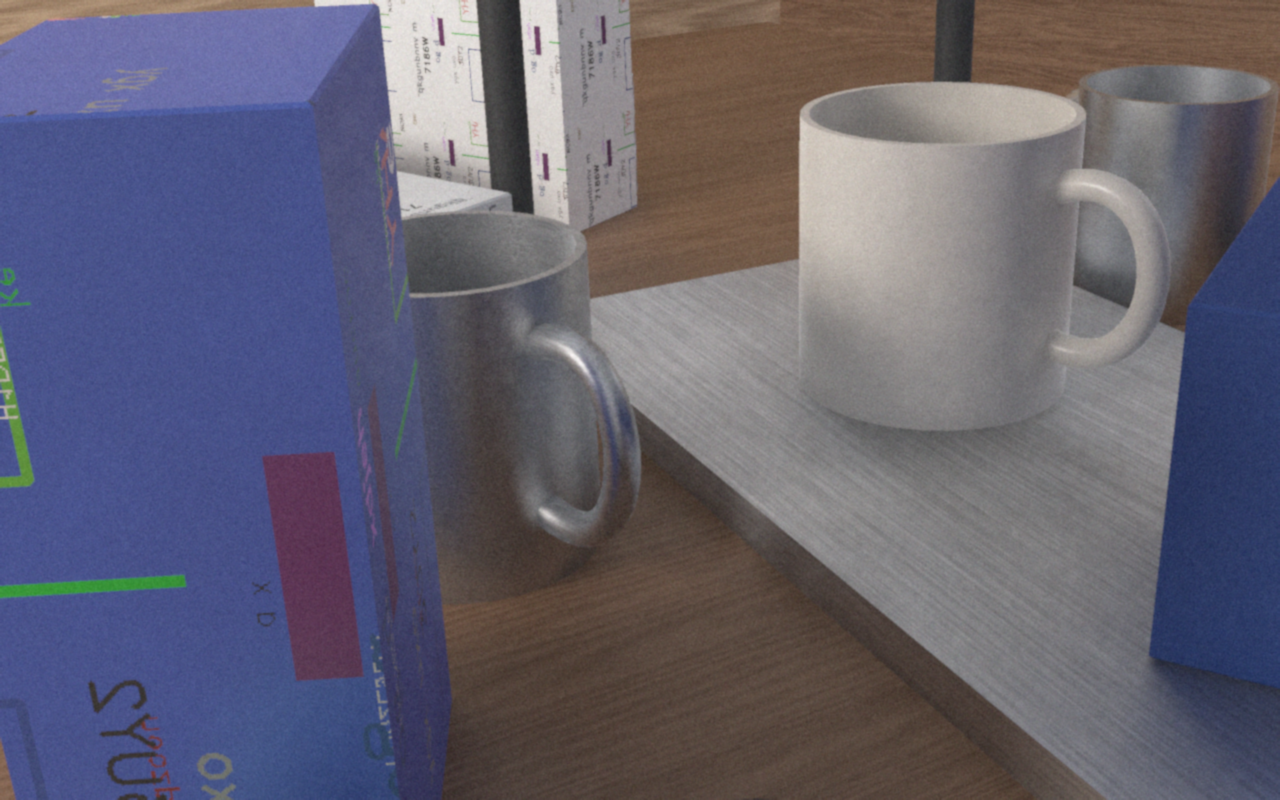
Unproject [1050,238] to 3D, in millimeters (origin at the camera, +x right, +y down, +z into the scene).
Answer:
(129, -51, 477)

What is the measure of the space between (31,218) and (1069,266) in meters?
0.349

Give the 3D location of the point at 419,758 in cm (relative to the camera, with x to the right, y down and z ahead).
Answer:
(-4.6, 7.4, 31.5)

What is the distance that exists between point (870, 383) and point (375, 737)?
25.9 cm

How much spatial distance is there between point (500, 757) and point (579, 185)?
428 millimetres

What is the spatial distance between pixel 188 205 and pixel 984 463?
0.297m

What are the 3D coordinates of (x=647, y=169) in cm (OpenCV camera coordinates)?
(0.4, -13.1, 86.4)

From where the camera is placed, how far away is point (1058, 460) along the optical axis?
1.538 ft

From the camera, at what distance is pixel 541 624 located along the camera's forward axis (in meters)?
0.421

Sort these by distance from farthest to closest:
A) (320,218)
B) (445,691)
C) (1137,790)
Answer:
(445,691) > (1137,790) > (320,218)

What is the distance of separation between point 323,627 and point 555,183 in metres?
0.500

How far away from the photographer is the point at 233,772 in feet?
0.910

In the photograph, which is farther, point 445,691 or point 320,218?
point 445,691

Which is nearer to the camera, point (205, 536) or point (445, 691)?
point (205, 536)

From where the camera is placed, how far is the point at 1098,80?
0.634 m

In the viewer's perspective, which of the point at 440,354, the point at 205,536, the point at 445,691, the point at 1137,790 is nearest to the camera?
the point at 205,536

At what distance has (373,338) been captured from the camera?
0.925 feet

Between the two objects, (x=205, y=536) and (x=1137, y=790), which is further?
(x=1137, y=790)

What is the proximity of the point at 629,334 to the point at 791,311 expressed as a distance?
67mm

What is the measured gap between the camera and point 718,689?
0.389 m

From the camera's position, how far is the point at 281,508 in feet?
0.842

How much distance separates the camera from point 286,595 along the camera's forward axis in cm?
26.3

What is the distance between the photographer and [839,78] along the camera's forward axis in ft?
3.515
